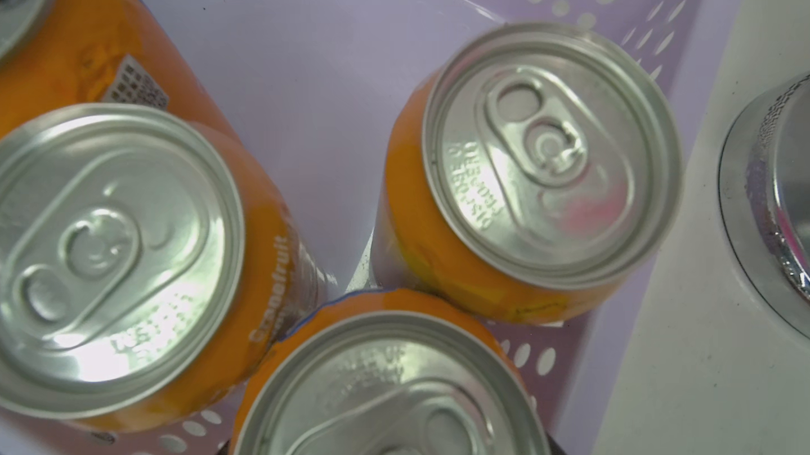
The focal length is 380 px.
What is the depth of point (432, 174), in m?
0.077
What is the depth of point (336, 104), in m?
0.197
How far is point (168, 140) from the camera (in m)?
0.077
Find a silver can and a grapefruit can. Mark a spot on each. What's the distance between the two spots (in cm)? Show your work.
Silver can: pixel (393, 447), depth ≈ 6.8 cm
Grapefruit can: pixel (532, 189), depth ≈ 7.7 cm
Gap in the image plane ≈ 5.3 cm
Depth gap = 7.7 − 6.8 = 0.9 cm
Distance = √(gap in the image plane² + depth gap²) = √(5.3² + 0.9²) = 5.4 cm
